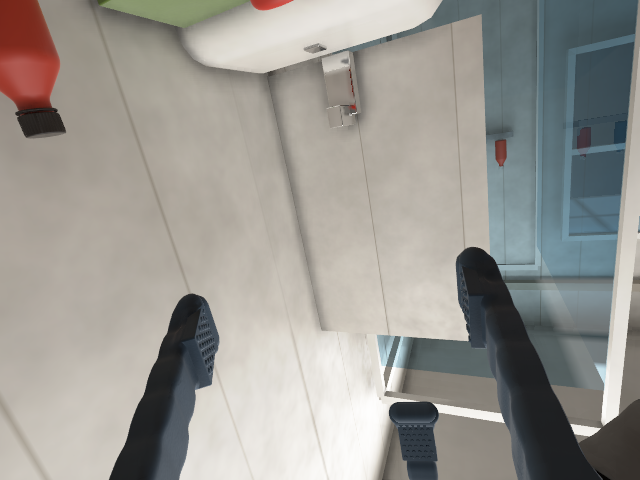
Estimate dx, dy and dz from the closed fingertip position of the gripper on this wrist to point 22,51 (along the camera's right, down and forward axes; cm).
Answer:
(-23.6, -17.6, 8.6)

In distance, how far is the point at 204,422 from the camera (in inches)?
21.92

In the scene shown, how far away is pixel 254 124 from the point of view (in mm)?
726

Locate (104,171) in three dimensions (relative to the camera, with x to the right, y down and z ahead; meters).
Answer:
(-0.272, -0.086, 0.424)

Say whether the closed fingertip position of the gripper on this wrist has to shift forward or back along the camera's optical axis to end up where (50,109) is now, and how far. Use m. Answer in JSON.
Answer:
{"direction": "forward", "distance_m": 0.114}

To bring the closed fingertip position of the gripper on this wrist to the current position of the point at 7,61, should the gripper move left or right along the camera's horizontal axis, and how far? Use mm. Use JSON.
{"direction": "left", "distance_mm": 245}

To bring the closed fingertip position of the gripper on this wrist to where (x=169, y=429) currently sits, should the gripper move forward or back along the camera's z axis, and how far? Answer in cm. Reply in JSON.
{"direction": "back", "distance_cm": 7.2}

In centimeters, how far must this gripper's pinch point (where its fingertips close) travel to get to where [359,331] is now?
80.4

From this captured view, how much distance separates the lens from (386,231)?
80.4 centimetres

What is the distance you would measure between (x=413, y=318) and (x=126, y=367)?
64.9 centimetres

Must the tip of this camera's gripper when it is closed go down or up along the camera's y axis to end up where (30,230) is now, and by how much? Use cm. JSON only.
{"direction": "up", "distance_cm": 4.0}

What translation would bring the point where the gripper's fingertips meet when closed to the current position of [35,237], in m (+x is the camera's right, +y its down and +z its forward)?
(-0.306, -0.033, 0.180)

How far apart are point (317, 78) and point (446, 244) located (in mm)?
469

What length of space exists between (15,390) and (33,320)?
0.068 m

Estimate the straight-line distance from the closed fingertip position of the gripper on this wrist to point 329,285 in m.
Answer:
0.754

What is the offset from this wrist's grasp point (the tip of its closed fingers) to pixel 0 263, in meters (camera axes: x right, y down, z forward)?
(-0.317, -0.007, 0.153)

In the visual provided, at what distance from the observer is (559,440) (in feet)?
0.235

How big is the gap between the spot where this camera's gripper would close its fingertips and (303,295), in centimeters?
73.3

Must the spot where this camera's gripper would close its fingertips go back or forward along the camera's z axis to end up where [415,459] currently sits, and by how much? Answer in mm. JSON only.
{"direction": "forward", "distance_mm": 74}

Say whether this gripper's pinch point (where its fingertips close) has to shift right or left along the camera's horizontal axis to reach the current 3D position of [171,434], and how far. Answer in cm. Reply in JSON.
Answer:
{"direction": "left", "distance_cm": 5.1}
